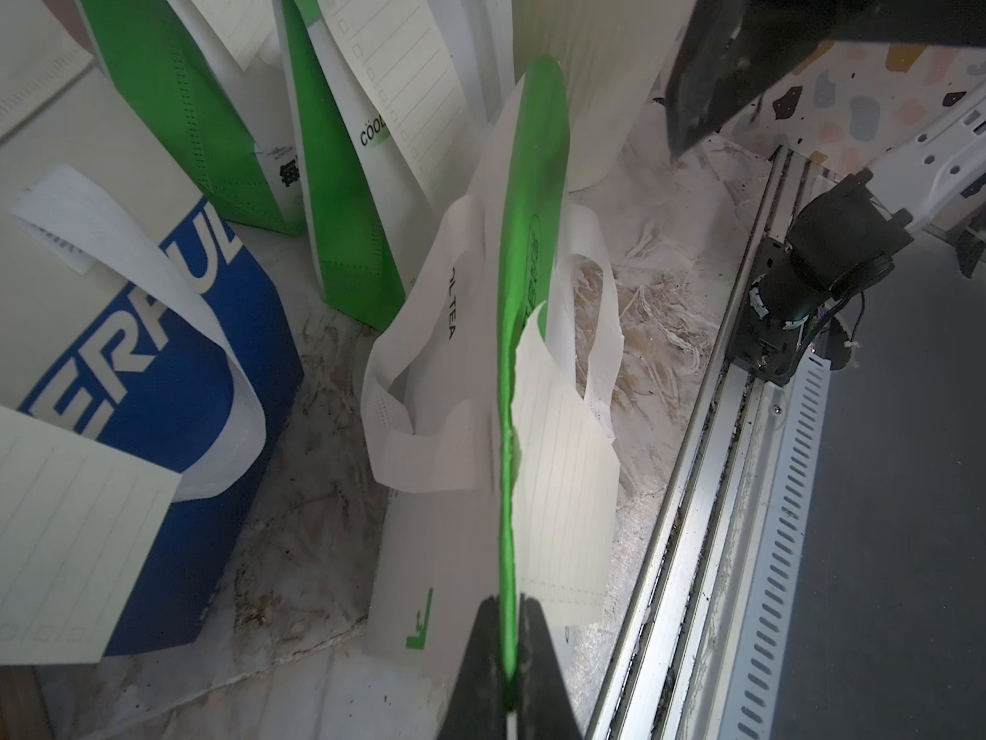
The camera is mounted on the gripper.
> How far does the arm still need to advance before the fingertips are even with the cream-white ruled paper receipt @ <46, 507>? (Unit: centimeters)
5.0 cm
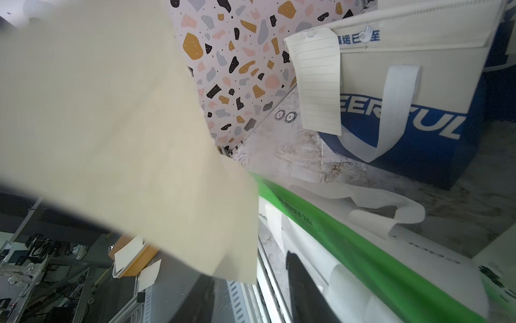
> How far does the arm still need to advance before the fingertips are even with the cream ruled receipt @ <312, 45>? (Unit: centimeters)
20.8 cm
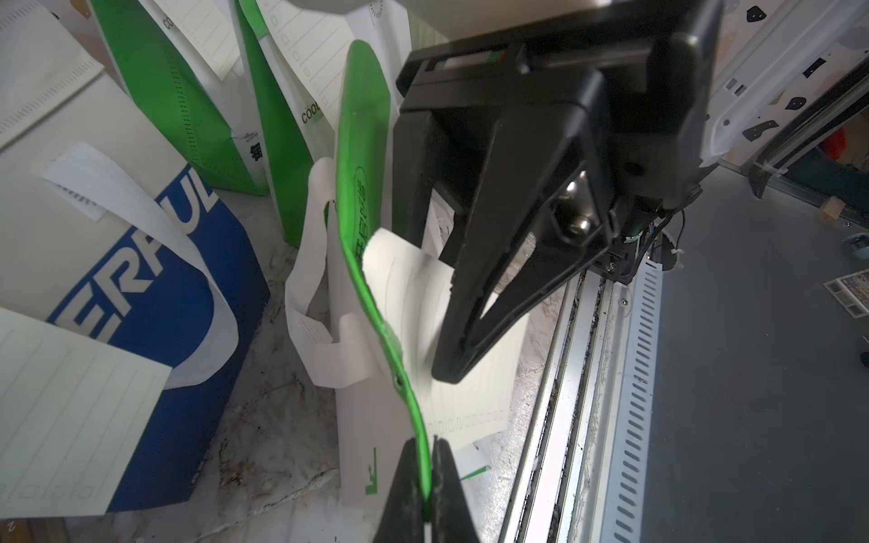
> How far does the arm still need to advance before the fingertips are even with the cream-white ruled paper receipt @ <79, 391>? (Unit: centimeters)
4.6 cm
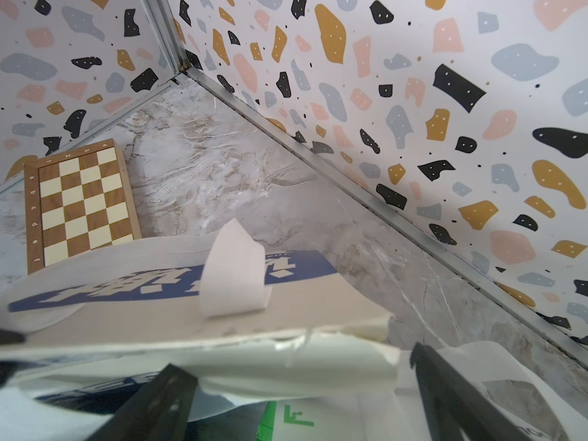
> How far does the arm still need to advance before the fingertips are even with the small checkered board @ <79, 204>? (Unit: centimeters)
25.1 cm
